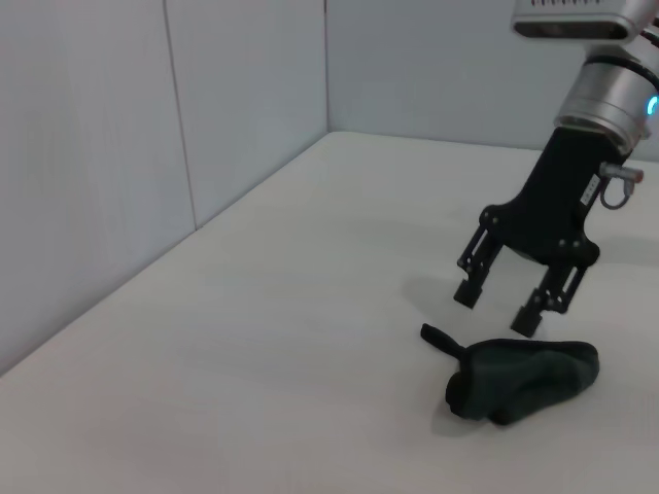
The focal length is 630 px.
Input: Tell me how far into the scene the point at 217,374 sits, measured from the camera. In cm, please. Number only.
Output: 50.1
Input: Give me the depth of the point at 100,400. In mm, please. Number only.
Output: 475
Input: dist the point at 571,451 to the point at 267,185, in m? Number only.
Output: 0.531
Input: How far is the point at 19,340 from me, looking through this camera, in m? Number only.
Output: 0.525
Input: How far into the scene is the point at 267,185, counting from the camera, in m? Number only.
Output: 0.843
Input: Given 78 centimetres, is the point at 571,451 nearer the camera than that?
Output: Yep
